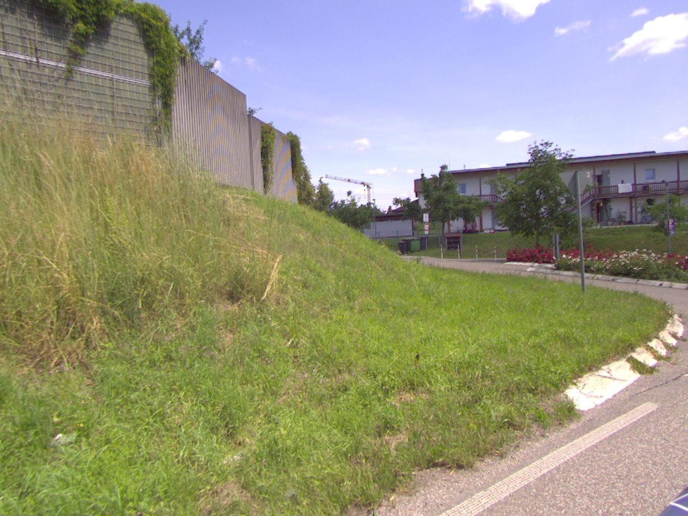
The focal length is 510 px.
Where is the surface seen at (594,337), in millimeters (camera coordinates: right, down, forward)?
(3259, 1001, 7158)

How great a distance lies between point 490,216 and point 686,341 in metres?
50.6

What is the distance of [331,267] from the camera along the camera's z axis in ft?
29.3

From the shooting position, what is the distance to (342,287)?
26.5 ft

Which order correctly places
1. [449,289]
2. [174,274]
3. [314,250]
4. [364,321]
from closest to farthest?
[174,274] < [364,321] < [314,250] < [449,289]

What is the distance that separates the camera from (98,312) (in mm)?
4423

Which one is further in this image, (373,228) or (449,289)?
(373,228)

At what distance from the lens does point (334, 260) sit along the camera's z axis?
9475 mm

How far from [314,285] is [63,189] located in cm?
366

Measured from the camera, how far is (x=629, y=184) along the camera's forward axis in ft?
178

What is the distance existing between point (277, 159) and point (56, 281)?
1426cm

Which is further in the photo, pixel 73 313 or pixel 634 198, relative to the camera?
pixel 634 198

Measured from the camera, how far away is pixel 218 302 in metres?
5.77

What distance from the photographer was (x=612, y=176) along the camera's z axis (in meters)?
55.7

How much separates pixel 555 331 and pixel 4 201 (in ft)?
22.1

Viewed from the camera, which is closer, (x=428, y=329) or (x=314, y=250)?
(x=428, y=329)

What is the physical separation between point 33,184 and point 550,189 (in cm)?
3438

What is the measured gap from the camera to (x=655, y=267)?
21.9 meters

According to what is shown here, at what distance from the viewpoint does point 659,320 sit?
349 inches

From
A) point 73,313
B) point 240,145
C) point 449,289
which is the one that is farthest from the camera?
point 240,145

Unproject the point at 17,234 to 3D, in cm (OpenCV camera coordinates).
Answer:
(-300, -20, 433)

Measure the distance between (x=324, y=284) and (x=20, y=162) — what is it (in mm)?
4490

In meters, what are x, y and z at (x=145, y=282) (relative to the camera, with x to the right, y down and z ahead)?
(-1.96, 0.24, 4.79)
